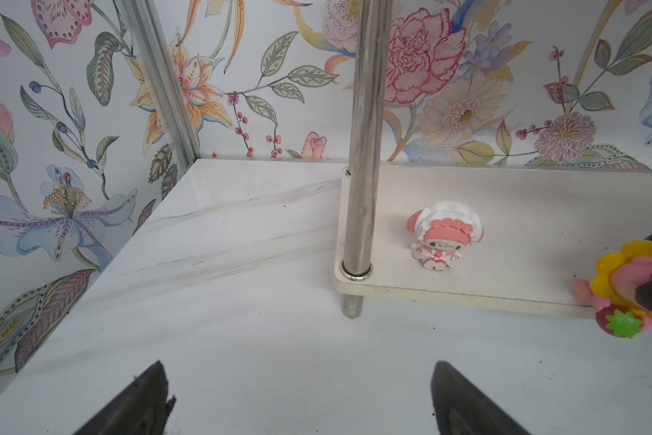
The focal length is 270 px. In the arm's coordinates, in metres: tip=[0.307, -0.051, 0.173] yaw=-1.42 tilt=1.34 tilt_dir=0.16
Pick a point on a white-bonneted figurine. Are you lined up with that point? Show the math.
White-bonneted figurine: at (444, 235)
Spot straight below the gripper: below the picture
Error right in the picture ≈ 0.119 m
Error up in the picture ≈ 0.132 m
Picture right, in the arm's axes = (cos(yaw), sin(yaw)) = (cos(-1.42), sin(-1.42)) = (0.150, -0.989)
Picture up, in the arm's axes = (-sin(yaw), cos(yaw)) = (0.989, 0.150)
Move = error right × picture right + error up × picture up = 0.119 × (0.150, -0.989) + 0.132 × (0.989, 0.150) = (0.148, -0.098) m
Goal = tip + move = (0.307, -0.051) + (0.148, -0.098) = (0.455, -0.149) m
Length of the move = √(0.148² + (-0.098)²) = 0.178 m
Lined up (within 0.02 m)? 0.178 ≥ 0.02, so no
